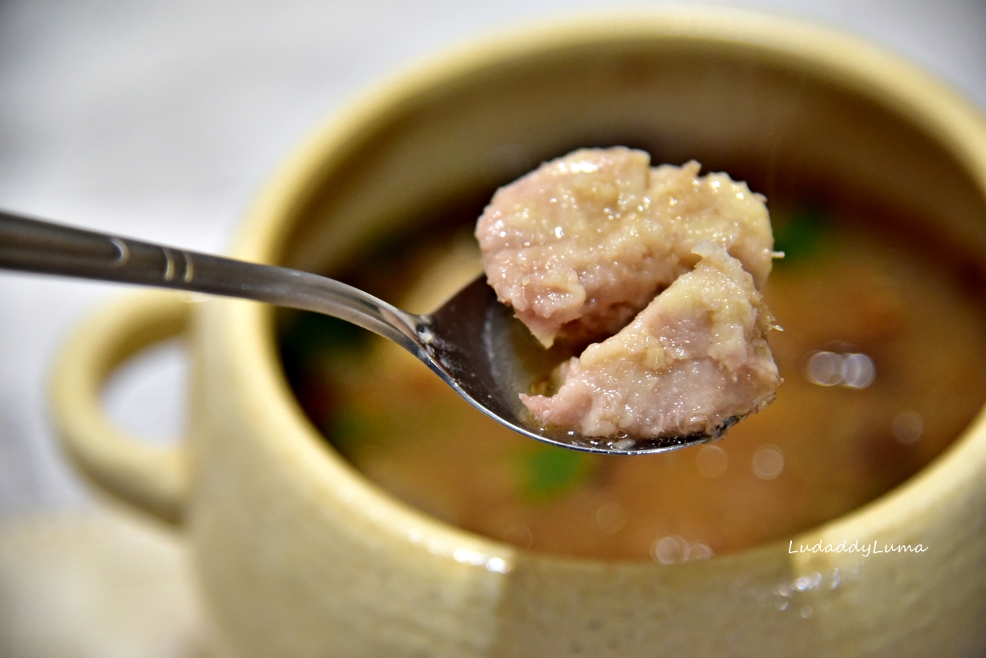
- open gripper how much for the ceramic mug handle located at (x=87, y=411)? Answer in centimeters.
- 2.5 cm
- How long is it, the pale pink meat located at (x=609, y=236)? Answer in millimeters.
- 41 mm
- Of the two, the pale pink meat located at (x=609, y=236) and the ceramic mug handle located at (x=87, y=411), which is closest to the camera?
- the pale pink meat
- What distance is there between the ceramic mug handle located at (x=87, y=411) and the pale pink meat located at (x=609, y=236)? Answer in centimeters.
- 10.9 cm
